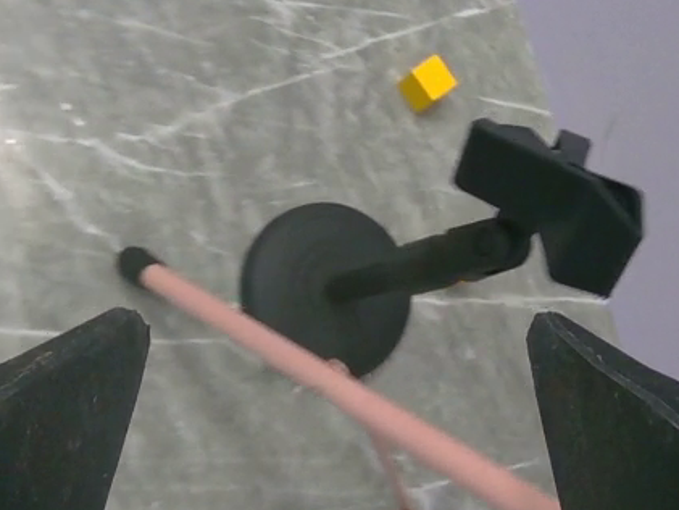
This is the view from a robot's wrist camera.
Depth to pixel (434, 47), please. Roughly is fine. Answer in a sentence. The estimated depth of pixel (434, 47) from the camera is 500 mm.
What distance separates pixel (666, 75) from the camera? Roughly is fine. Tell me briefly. The range from the camera to pixel (666, 75) is 450 mm.
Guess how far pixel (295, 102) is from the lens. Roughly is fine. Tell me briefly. Looking through the camera, pixel (295, 102) is about 448 mm away.
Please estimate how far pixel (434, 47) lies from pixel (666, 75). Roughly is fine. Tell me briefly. The straight-line distance between pixel (434, 47) and pixel (666, 75) is 158 mm.
